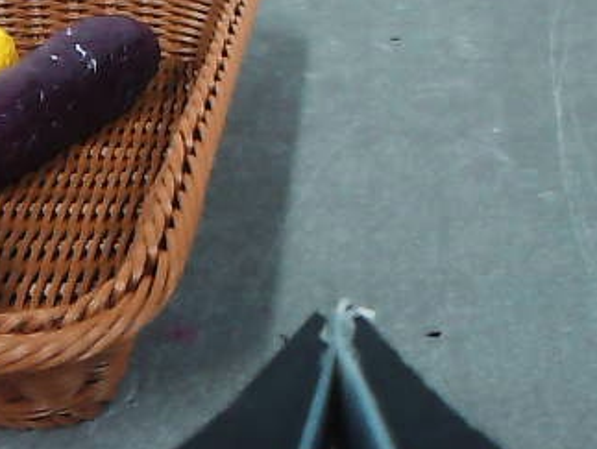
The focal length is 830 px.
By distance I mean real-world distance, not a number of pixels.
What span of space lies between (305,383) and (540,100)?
0.350 m

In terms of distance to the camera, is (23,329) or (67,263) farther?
(67,263)

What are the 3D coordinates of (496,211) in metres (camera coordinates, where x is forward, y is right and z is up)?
(0.349, 0.084, 0.005)

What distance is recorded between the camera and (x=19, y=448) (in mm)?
262

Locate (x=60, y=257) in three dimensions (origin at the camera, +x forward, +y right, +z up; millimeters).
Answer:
(317, -88, -12)

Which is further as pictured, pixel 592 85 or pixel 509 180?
pixel 592 85

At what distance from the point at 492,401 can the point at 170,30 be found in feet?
0.852

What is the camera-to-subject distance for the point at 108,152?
37.1 cm

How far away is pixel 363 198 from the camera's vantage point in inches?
14.11

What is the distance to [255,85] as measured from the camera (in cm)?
43.9

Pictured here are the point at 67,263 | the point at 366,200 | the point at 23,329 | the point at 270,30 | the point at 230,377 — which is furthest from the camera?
the point at 270,30

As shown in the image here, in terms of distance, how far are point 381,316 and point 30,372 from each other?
126 millimetres

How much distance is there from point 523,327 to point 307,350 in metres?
0.200

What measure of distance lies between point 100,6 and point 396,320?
24.1cm

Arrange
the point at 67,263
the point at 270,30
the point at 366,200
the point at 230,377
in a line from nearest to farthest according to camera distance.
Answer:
the point at 230,377 → the point at 67,263 → the point at 366,200 → the point at 270,30

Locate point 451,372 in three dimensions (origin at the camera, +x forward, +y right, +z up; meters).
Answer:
(0.279, 0.051, -0.049)

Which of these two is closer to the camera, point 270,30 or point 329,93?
point 329,93

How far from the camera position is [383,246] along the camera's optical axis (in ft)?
1.089

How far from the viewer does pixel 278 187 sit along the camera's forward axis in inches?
14.39

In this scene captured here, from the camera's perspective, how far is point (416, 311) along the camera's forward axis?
303mm

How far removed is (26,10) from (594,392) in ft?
1.094

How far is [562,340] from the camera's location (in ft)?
0.949

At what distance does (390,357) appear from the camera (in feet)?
0.364
